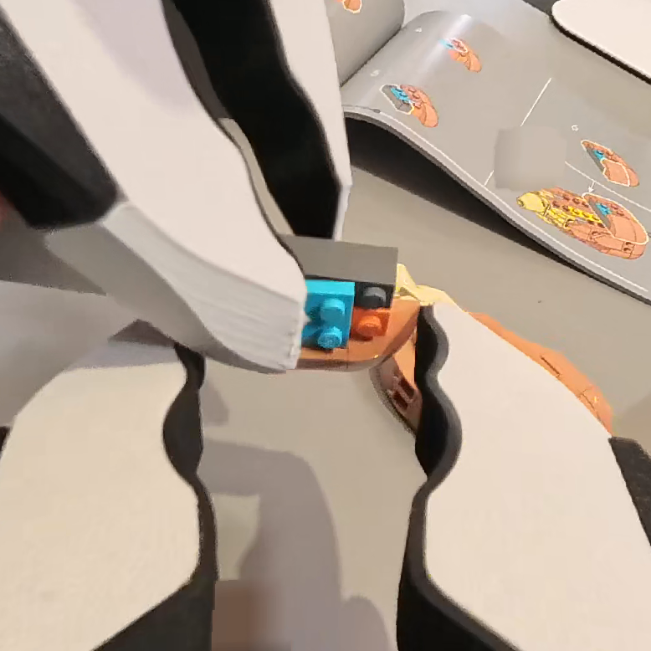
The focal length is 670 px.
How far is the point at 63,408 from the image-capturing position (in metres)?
0.095

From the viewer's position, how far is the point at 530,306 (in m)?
0.273

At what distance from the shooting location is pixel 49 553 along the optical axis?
0.239 ft

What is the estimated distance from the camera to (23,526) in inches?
3.00

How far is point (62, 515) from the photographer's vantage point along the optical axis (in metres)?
0.078

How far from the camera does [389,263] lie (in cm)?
13.1
